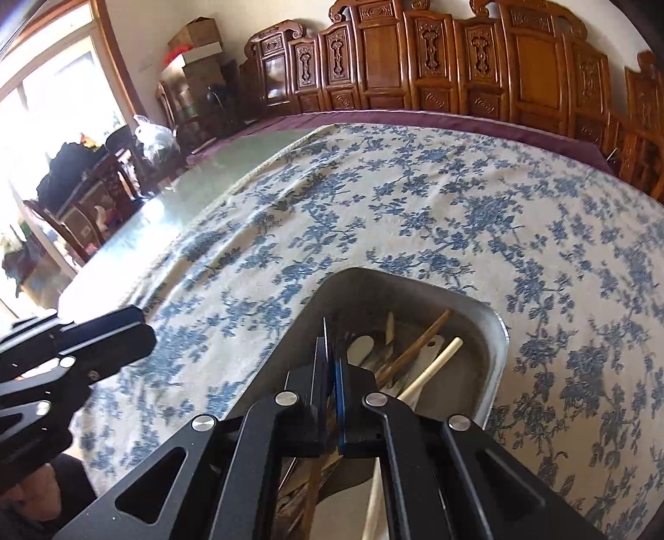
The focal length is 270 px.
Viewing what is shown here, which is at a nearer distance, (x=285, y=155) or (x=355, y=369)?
(x=355, y=369)

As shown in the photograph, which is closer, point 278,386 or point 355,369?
point 355,369

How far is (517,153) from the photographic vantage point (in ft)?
1.176

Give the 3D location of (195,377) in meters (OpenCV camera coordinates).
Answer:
(-0.125, 0.097, 0.205)

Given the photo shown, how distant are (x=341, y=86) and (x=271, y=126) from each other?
434 millimetres

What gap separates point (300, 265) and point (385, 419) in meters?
0.216

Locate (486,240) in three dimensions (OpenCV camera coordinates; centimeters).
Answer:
(15.7, -3.2, 23.6)

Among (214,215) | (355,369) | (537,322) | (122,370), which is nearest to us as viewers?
(355,369)

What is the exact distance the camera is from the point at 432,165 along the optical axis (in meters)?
0.366

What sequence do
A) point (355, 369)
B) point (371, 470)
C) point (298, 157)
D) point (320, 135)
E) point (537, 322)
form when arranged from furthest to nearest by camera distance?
1. point (320, 135)
2. point (298, 157)
3. point (537, 322)
4. point (371, 470)
5. point (355, 369)

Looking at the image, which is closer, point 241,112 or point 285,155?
point 285,155

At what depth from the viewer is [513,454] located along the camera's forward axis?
0.358 ft

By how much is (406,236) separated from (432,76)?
1.067 metres

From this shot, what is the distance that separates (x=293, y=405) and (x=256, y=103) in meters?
1.933

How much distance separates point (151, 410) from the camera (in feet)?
0.602

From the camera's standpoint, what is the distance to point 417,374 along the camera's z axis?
15.2 cm

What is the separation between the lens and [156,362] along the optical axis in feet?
0.734

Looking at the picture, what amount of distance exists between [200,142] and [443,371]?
1792mm

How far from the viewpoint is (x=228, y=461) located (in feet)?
0.200

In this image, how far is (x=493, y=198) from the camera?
0.284 metres

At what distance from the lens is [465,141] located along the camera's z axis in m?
0.414

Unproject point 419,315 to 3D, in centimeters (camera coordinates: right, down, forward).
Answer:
(6.0, 3.1, 17.3)

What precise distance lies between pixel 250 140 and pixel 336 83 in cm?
75.8
